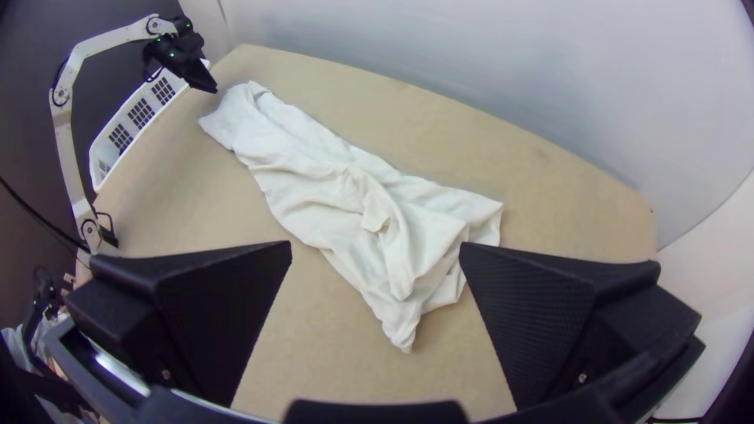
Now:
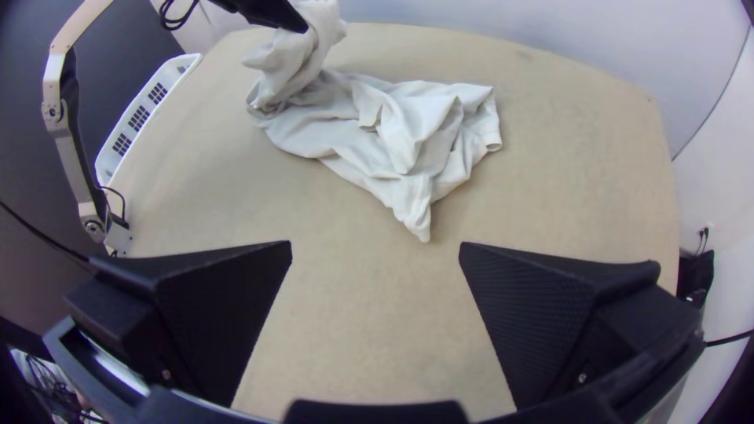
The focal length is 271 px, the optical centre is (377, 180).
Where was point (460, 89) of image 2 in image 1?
[470, 203]
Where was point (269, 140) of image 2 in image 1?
[268, 208]
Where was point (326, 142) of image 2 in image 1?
[325, 237]
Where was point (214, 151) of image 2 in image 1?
[210, 196]
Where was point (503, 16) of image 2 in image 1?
[529, 94]
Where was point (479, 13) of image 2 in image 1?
[504, 86]
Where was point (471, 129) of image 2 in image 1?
hidden
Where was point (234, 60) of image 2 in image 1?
[241, 83]
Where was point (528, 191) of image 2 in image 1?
hidden
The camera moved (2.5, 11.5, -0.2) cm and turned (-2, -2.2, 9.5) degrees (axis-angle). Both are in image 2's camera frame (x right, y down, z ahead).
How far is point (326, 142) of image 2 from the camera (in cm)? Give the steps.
In image 1: (325, 237)
Lens distortion: small
Corrected for the turn = (325, 237) rotated by (2, 2.2, -9.5) degrees = (345, 234)
Disparity in y = 234 - 142 = 92 px
Pixels from centre = 234 - 180 = 54 px
Depth = (focal length * move down - pixels from centre * move ahead) / disparity = (271 * 11.5 - 54 * (-0.2)) / 92 = (3116.5 - (-10.8)) / 92 = 3127.3 / 92 = 34.0 cm
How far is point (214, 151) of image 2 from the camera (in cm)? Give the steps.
In image 1: (210, 196)
Lens distortion: too large to triangulate
Depth by eye: about 43.0 cm
